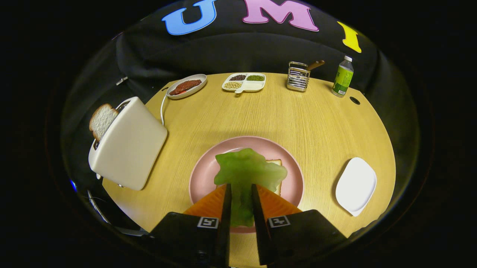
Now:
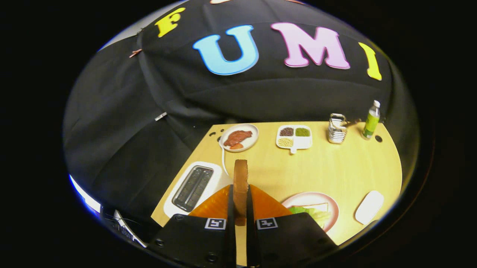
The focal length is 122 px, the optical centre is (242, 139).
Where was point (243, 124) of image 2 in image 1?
[195, 75]
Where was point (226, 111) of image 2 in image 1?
[181, 67]
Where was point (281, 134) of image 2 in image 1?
[230, 79]
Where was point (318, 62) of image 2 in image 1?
[280, 21]
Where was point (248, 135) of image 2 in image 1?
[195, 83]
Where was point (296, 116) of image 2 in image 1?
[253, 68]
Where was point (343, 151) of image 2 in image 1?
[306, 99]
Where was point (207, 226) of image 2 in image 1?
on the gripper
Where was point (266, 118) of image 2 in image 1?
[220, 70]
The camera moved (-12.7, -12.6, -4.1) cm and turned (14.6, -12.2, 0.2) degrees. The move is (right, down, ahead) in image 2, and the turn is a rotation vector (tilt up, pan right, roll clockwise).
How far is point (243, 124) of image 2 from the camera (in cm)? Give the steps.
In image 1: (195, 75)
Lens distortion: too large to triangulate
Depth ≈ 68.1 cm
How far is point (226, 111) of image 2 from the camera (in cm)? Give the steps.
In image 1: (181, 67)
Lens distortion: too large to triangulate
Depth ≈ 73.6 cm
